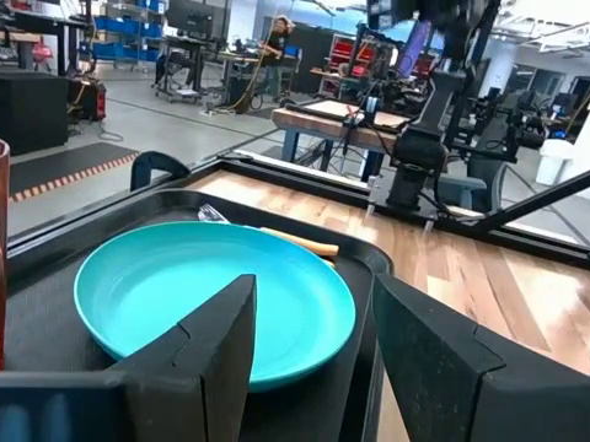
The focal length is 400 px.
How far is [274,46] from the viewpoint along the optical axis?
5156mm

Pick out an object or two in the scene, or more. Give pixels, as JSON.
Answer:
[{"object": "plate", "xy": [205, 295]}]

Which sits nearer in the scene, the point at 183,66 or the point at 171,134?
the point at 171,134

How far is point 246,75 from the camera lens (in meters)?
5.731

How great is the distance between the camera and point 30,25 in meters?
3.212

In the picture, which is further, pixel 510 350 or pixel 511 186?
pixel 511 186

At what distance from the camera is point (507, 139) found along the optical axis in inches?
67.16

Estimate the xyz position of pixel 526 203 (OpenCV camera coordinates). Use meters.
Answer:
(0.393, -0.030, 0.684)

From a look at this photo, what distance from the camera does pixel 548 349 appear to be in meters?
0.442

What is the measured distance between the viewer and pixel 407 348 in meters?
0.084

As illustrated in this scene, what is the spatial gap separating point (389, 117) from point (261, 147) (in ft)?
8.087

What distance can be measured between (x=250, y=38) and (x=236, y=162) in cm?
514.8

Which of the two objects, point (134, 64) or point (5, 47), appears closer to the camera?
point (5, 47)

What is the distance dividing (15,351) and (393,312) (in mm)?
311

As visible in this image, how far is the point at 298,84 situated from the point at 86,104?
2.600 m

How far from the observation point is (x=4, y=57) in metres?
3.316

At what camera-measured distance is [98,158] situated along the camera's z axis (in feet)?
10.533

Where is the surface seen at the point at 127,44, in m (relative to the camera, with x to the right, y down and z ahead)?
(-2.246, -2.361, 5.243)
